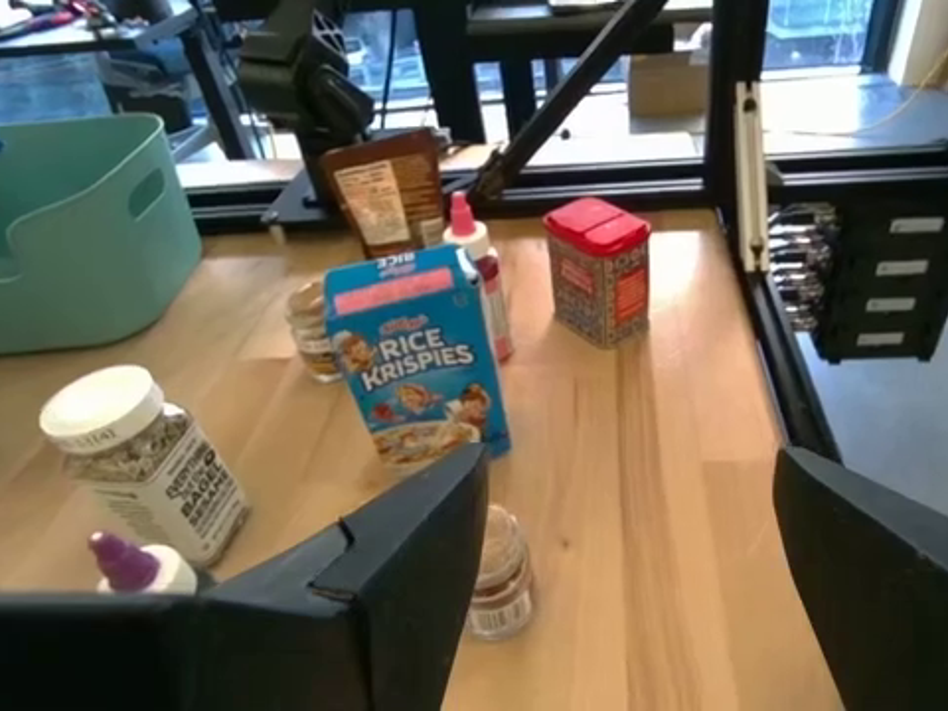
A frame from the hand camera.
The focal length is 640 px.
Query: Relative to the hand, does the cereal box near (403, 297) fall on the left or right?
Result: left
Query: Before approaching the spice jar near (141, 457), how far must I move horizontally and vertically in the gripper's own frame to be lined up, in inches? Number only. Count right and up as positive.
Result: (-8.1, -3.3)
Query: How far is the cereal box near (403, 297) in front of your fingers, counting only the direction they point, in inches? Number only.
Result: 7.7
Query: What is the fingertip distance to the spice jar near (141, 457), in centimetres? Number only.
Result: 27.1
